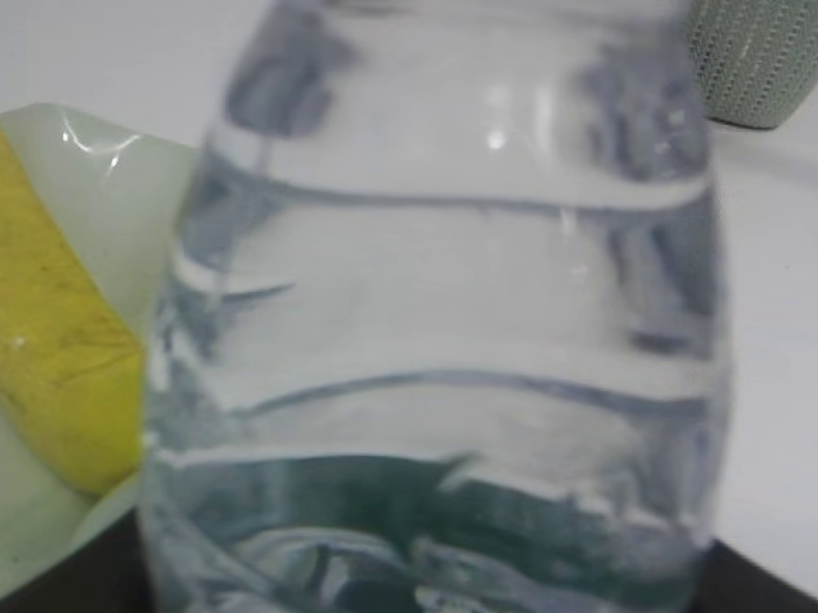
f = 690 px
Does the end effector have to travel left to line up with the banana at x=54, y=349?
yes
Camera distance of the banana at x=54, y=349? Give it in mm. Digits only.
185
